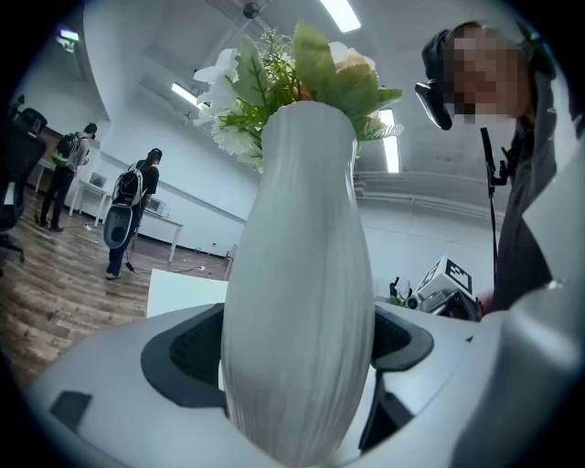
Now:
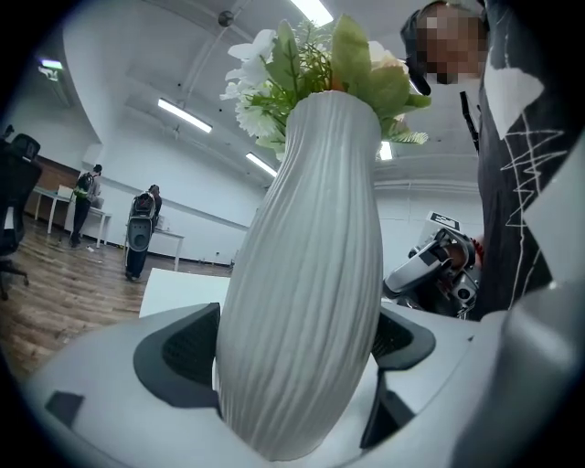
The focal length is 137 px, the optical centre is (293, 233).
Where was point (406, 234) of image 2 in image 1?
[402, 248]
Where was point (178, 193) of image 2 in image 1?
[183, 180]
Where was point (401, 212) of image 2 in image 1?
[401, 225]
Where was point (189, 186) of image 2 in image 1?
[193, 175]
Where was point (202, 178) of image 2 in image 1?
[207, 168]
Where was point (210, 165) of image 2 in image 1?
[217, 156]
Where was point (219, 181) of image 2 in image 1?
[224, 172]
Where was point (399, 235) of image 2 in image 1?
[396, 248]
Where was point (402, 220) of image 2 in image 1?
[401, 234]
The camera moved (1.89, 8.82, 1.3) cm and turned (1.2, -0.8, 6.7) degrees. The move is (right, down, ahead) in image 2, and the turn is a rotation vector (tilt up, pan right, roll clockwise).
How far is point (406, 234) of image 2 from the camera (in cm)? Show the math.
Same point in image 1: (402, 248)
Lens distortion: too large to triangulate
Estimated depth ≈ 317.8 cm
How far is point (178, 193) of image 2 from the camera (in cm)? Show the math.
Same point in image 1: (183, 180)
Lens distortion: too large to triangulate
Estimated depth ≈ 305.7 cm
